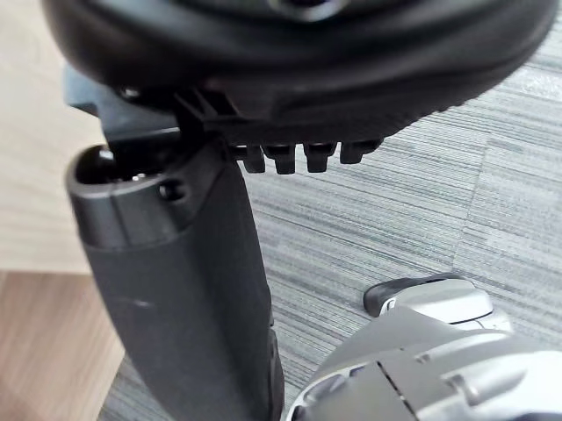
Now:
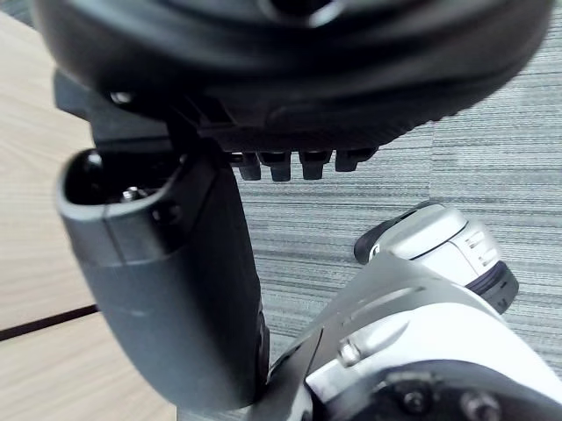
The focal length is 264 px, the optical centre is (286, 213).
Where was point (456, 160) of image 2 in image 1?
[485, 239]
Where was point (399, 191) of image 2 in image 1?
[424, 252]
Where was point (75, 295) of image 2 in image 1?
[54, 248]
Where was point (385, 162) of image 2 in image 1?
[416, 219]
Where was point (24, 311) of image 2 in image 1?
out of view
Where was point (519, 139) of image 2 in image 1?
[546, 238]
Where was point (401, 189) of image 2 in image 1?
[426, 250]
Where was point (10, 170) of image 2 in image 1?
[52, 82]
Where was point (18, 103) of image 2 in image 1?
hidden
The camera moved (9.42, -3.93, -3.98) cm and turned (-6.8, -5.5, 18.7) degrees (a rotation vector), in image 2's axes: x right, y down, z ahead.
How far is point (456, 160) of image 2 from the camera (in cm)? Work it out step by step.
Match in image 1: (485, 239)
Lens distortion: small
Corrected for the turn = (485, 239) rotated by (6.8, 5.5, -18.7) degrees = (522, 133)
Parallax in x = 522 - 456 = 66 px
Pixels from centre = 522 - 286 = 236 px
Depth = (focal length × move right - pixels from centre × move ahead) / parallax = (264 × 9.42 - 236 × (-3.98)) / 66 = (2486.88 - (-939.28)) / 66 = 3426.16 / 66 = 51.9 cm
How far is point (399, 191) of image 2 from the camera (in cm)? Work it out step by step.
Match in image 1: (424, 252)
Lens distortion: small
Corrected for the turn = (424, 252) rotated by (6.8, 5.5, -18.7) degrees = (458, 169)
Parallax in x = 458 - 399 = 59 px
Pixels from centre = 458 - 286 = 172 px
Depth = (focal length × move right - pixels from centre × move ahead) / parallax = (264 × 9.42 - 172 × (-3.98)) / 59 = (2486.88 - (-684.56)) / 59 = 3171.44 / 59 = 53.8 cm
